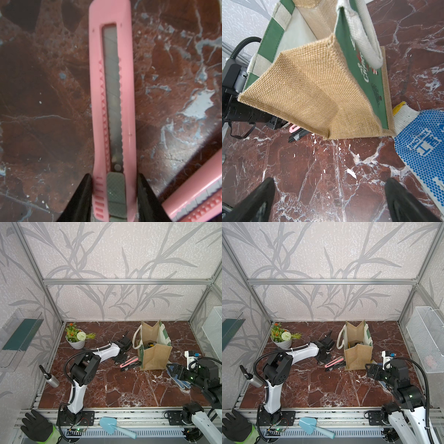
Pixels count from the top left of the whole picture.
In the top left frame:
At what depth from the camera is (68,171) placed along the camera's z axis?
0.11 m

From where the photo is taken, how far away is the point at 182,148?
87 millimetres

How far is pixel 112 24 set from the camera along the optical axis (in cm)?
7.6

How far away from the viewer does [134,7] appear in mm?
74

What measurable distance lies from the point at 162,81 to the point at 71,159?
0.294 feet

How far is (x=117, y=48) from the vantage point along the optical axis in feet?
0.26

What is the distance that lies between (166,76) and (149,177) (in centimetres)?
7.1

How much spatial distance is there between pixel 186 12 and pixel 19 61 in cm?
11.4

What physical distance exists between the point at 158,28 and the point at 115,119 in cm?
5.9

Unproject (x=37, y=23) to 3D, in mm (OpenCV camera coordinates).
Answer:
(-49, -55, 85)

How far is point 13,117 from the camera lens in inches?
4.08

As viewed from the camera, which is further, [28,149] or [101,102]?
[28,149]

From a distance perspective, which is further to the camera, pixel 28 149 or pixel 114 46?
pixel 28 149

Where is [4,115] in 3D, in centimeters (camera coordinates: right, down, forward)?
(-8.6, 0.3, 10.5)

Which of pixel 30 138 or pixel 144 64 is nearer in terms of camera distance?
pixel 144 64

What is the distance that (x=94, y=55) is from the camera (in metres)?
0.08

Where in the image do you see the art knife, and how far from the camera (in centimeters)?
(113, 107), 8.6 centimeters

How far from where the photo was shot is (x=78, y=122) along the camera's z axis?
96 millimetres
